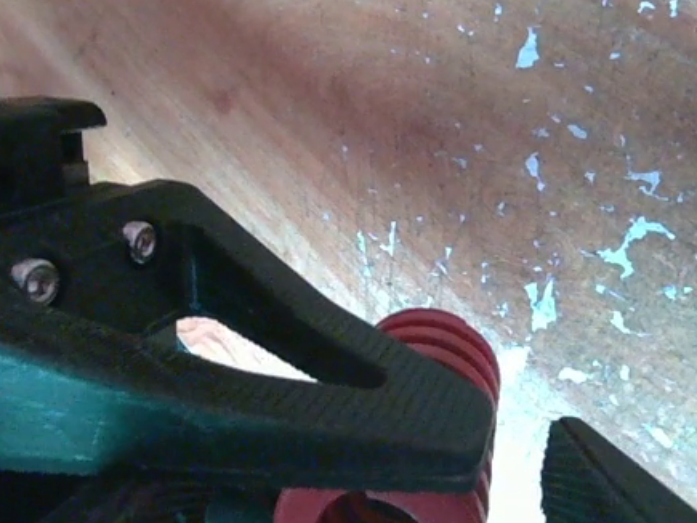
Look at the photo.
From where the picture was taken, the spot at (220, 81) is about 36 cm away.
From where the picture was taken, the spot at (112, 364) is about 7 cm away.
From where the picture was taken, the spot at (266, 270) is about 11 cm away.
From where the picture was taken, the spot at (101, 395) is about 7 cm away.
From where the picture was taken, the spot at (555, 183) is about 26 cm away.
